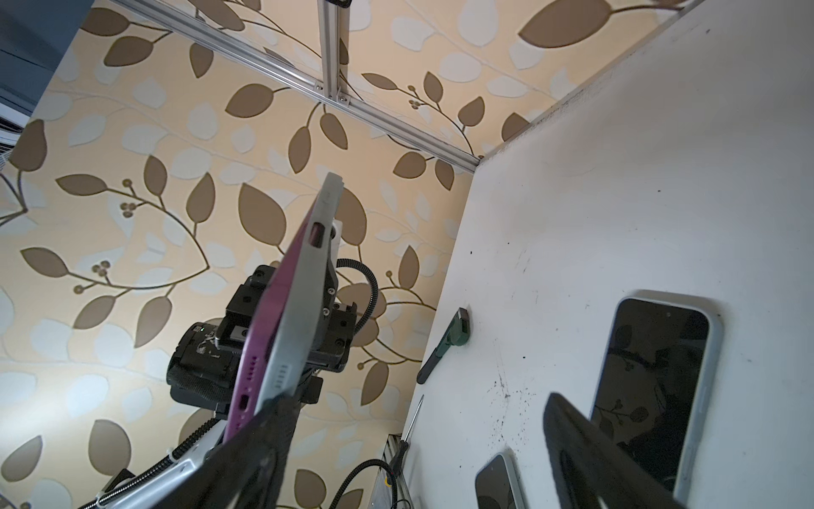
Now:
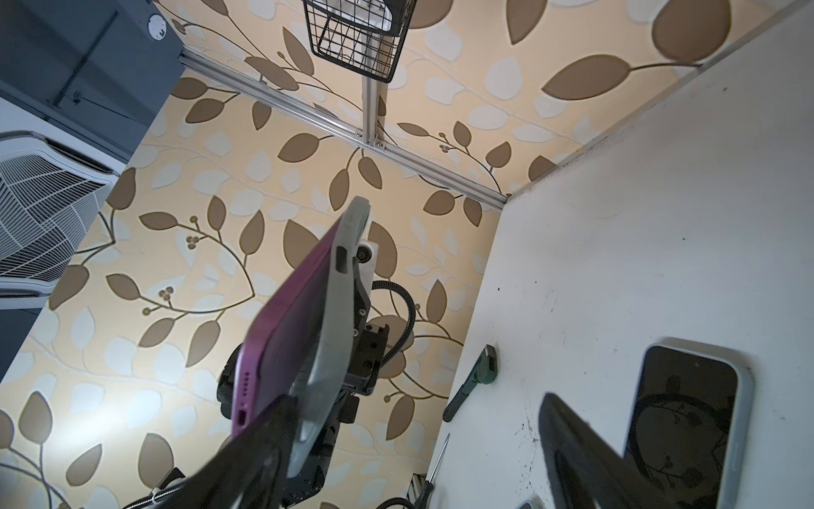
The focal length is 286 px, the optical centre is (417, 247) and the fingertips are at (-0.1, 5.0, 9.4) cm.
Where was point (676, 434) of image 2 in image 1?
[629, 379]
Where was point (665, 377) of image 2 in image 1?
[619, 327]
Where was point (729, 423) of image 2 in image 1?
[699, 368]
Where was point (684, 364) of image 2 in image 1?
[656, 315]
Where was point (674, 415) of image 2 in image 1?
[626, 362]
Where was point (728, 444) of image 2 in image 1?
[697, 388]
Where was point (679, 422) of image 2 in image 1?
[633, 368]
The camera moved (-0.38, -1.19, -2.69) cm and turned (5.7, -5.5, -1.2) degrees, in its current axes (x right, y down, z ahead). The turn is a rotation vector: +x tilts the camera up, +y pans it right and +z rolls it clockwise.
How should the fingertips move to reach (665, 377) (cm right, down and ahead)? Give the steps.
Same point in image 1: (619, 327)
Lens distortion: small
Corrected for the turn = (619, 327) rotated by (-5.7, 5.5, 1.2) degrees = (670, 372)
Shift in x = 670 - 665 = 5 px, too small to triangulate
Estimated depth ≈ 24.3 cm
Right of the camera ≈ 21.1 cm
Down from the camera ≈ 10.4 cm
Offset = (right, down, depth) - fingertips = (21.1, 10.4, 24.3) - (-0.1, 5.0, 9.4) = (21.2, 5.4, 14.9) cm
Between the fingers? no
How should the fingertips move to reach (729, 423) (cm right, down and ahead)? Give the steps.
Same point in image 1: (699, 368)
Lens distortion: small
Corrected for the turn = (699, 368) rotated by (-5.7, 5.5, 1.2) degrees = (774, 427)
Shift in x = 774 - 729 = 45 px
Pixels from centre = 774 - 417 = 357 px
Depth = (focal length × move right - pixels from centre × move ahead) / shift = (286 × (-0.38) - 357 × (-2.69)) / 45 = (-108.68 - (-960.33)) / 45 = 851.65 / 45 = 18.9 cm
Right of the camera ≈ 20.7 cm
Down from the camera ≈ 11.0 cm
Offset = (right, down, depth) - fingertips = (20.7, 11.0, 18.9) - (-0.1, 5.0, 9.4) = (20.8, 6.0, 9.5) cm
Between the fingers? no
